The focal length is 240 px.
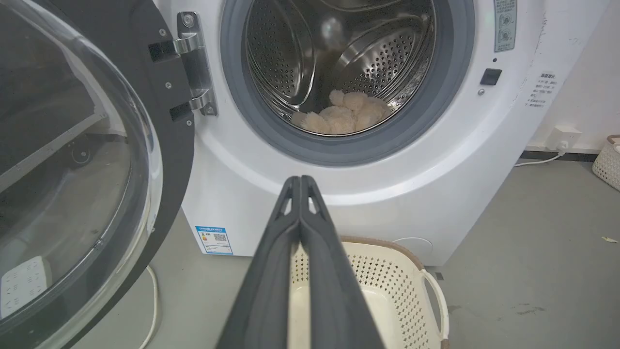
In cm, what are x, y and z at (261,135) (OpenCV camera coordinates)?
(-7.7, -5.5, 39.8)

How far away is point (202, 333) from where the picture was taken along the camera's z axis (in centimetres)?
48.7

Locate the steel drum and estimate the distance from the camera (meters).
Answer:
(382,63), 0.667 meters

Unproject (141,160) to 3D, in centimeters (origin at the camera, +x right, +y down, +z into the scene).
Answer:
(-16.9, -0.8, 23.8)

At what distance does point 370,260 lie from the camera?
0.514m

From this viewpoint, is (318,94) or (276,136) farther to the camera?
(318,94)

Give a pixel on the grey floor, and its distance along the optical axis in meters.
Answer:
(522, 251), 0.645 meters

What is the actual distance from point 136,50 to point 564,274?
3.342 ft

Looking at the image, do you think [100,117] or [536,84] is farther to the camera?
[536,84]

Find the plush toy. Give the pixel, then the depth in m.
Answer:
[342, 116], 0.557 m

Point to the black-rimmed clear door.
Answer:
(167, 145)

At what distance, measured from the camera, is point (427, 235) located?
19.88 inches

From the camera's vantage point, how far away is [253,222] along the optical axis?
0.508 metres

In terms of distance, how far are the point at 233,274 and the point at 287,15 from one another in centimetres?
67.7

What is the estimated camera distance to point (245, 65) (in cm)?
34.5

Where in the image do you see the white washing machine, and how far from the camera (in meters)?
(435, 164), 0.407 meters

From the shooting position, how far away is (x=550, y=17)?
0.836 feet

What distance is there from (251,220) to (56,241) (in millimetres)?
305

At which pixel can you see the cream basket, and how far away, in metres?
(393, 286), 0.516 metres

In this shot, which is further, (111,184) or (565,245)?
(565,245)

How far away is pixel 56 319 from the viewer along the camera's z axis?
199 mm

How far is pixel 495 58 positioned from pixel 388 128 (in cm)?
17.9

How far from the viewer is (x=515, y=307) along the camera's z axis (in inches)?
20.71
